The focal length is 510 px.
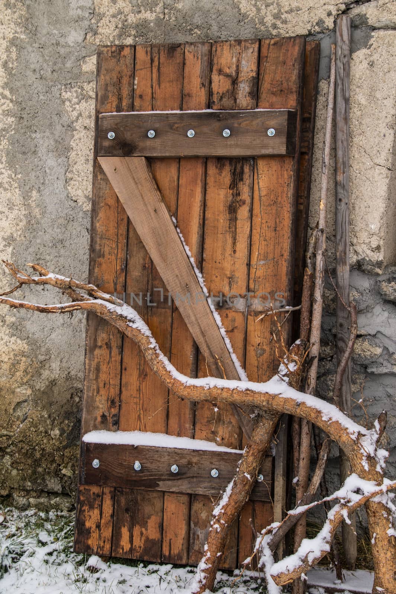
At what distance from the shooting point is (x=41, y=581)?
6.33ft

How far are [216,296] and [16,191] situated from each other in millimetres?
1166

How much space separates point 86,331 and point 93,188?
607 millimetres

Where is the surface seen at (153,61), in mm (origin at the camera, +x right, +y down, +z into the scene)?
(-182, -960, 2059)

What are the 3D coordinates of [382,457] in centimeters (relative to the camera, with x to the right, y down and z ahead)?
(61, 53, 167)

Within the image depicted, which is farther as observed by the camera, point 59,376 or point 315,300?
point 59,376

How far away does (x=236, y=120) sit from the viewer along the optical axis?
195 centimetres

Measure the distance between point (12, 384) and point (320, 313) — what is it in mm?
1525

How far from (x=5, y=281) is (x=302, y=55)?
66.6 inches

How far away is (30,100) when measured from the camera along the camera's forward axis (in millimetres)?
2424

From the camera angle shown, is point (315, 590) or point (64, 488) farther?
point (64, 488)

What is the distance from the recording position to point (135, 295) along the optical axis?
2.10 metres

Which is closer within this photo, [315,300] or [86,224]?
[315,300]

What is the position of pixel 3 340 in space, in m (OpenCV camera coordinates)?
(-0.95, 0.22, 2.48)

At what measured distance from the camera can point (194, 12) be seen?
222 cm

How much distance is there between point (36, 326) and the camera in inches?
96.5

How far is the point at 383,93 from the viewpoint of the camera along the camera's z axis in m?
2.02

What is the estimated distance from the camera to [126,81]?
209 centimetres

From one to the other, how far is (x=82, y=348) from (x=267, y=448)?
39.5 inches

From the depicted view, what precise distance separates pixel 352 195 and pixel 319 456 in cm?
105

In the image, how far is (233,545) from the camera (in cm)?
199
